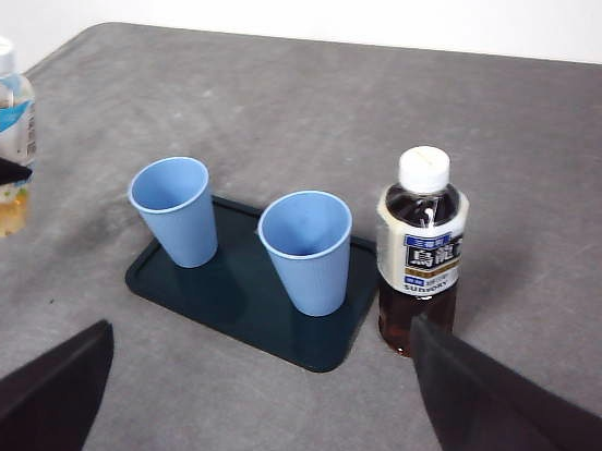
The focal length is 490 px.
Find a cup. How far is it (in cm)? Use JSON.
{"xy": [304, 226], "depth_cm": 48.3}
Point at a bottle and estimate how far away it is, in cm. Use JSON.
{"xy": [421, 209], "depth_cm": 33.4}
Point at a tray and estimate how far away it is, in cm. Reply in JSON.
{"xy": [235, 294], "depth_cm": 52.1}
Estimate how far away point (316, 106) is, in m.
0.74
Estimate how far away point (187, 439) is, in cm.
42.9
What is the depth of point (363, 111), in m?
0.71
